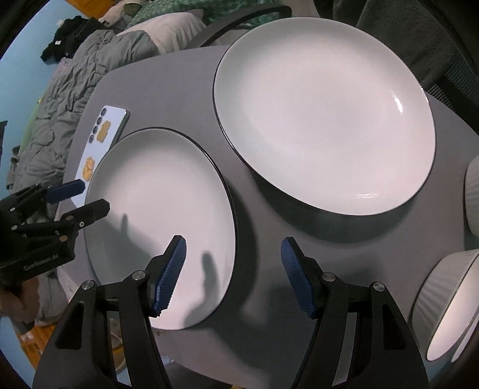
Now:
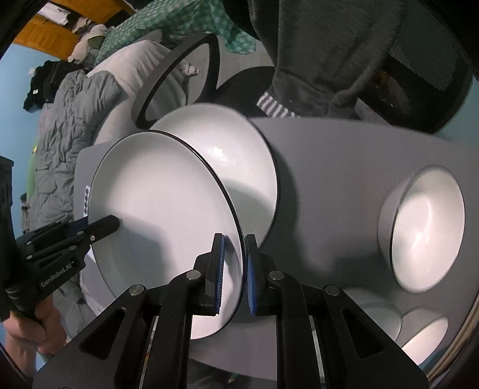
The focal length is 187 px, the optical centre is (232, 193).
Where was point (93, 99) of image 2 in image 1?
[124, 50]
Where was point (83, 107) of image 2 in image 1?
[110, 55]
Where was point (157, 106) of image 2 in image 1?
hidden
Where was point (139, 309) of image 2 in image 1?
on the gripper
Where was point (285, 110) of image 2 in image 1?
hidden
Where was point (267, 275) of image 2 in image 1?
on the gripper
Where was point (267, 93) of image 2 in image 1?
hidden
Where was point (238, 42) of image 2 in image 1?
hidden
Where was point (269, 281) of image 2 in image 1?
on the gripper
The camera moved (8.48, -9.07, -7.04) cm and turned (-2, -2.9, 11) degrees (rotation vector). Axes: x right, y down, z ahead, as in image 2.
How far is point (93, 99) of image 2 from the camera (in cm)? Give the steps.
Match in image 1: (124, 50)
Lens distortion: too large to triangulate
Depth ≈ 53.5 cm
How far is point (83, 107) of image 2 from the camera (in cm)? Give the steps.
Match in image 1: (110, 55)
Lens distortion: too large to triangulate
Depth ≈ 52.9 cm
